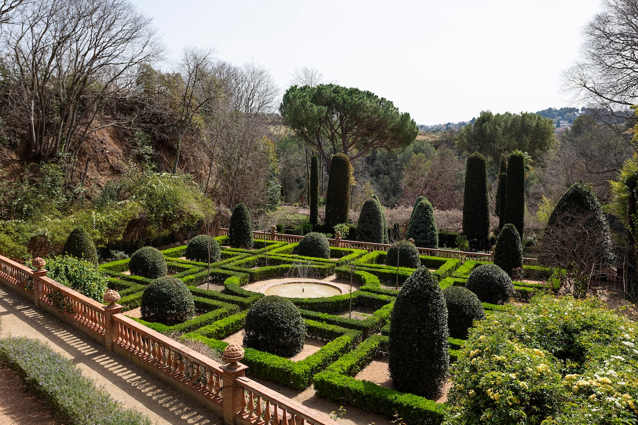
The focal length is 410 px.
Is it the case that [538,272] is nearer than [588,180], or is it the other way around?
[538,272]

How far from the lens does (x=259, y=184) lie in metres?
31.4

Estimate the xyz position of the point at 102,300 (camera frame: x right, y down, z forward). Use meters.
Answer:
(-6.33, 2.59, 12.14)

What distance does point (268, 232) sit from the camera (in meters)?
24.0

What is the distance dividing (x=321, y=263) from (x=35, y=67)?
15229mm

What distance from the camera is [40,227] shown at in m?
16.7

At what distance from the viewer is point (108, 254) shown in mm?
19250

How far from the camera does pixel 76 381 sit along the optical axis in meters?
7.22

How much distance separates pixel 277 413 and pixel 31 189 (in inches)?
698

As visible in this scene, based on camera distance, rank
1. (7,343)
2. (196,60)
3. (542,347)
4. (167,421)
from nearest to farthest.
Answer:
1. (542,347)
2. (167,421)
3. (7,343)
4. (196,60)

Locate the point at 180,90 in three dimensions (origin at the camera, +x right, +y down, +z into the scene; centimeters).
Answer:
(-901, -797, 2697)

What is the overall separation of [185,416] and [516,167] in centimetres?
2144

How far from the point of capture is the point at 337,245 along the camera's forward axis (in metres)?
21.8

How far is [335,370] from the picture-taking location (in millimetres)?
8383

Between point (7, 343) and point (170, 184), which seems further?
point (170, 184)

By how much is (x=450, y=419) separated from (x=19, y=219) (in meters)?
19.8

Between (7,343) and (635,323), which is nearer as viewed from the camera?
(635,323)

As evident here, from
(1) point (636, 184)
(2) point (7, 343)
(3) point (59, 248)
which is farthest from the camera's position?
(3) point (59, 248)

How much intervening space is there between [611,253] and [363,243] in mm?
10274

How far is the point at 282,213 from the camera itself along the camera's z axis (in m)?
32.5

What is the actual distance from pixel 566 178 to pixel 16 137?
108 feet

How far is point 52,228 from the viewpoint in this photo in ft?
54.9

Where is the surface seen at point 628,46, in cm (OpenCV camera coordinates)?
(1472, -790, 1970)
